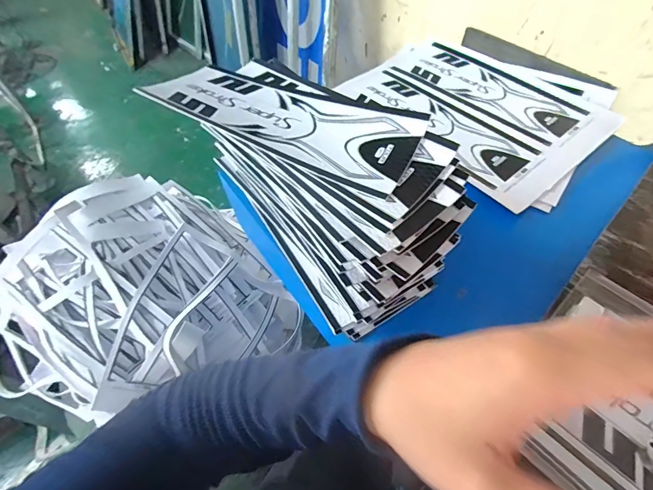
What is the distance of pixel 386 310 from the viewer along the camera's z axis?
321mm

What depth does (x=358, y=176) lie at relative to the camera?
30.4 centimetres

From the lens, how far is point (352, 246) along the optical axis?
27.4cm

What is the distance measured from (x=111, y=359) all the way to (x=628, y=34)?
122.6 cm

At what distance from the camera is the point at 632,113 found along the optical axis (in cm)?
83.3

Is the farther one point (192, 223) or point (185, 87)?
point (192, 223)

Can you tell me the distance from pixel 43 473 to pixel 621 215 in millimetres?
509

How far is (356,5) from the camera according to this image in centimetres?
147.1

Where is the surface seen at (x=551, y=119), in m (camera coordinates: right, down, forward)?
(0.298, -0.165, 0.470)

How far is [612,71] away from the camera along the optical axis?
86.3cm

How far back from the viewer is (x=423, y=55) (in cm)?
59.4

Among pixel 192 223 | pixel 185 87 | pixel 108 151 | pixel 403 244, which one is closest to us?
pixel 403 244

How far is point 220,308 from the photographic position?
2.208ft

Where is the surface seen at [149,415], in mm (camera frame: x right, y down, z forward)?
(-137, 133, 302)

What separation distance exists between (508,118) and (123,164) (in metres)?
2.582

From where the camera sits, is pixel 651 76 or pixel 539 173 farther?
pixel 651 76

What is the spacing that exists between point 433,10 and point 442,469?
1415 millimetres

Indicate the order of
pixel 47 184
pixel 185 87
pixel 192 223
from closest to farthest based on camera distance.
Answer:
pixel 185 87, pixel 192 223, pixel 47 184

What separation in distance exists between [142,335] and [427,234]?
534 millimetres

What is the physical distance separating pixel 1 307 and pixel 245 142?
0.601m

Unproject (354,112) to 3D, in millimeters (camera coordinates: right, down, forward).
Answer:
(27, -123, 345)

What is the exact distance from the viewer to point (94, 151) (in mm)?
2488

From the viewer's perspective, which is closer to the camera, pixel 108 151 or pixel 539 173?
pixel 539 173
